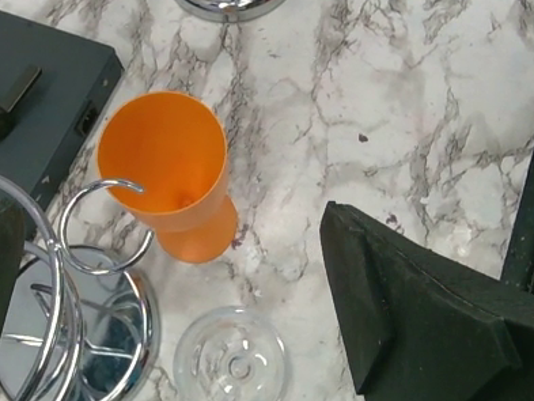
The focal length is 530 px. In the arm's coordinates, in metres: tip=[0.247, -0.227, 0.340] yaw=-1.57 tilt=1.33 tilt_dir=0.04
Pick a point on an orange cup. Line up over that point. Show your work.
Orange cup: at (165, 139)
Spot straight below the gripper: (235, 326)
Gap right in the image: about -0.045 m
Gap up in the image: about 0.128 m
Image right, in the arm's axes = (cos(yaw), sin(yaw)) = (cos(-1.57), sin(-1.57)) = (0.001, -1.000)
Image up, in the arm's axes = (-sin(yaw), cos(yaw)) = (1.000, 0.001)
Move = gap right * image right + gap up * image up = -0.045 * (0.001, -1.000) + 0.128 * (1.000, 0.001) = (0.128, 0.045) m
Target = tip + move = (0.247, -0.227) + (0.128, 0.045) = (0.375, -0.182) m
Distance to move = sqrt(0.128^2 + 0.045^2) = 0.136 m
Lined up already (within 0.02 m)? 0.136 >= 0.02, so no
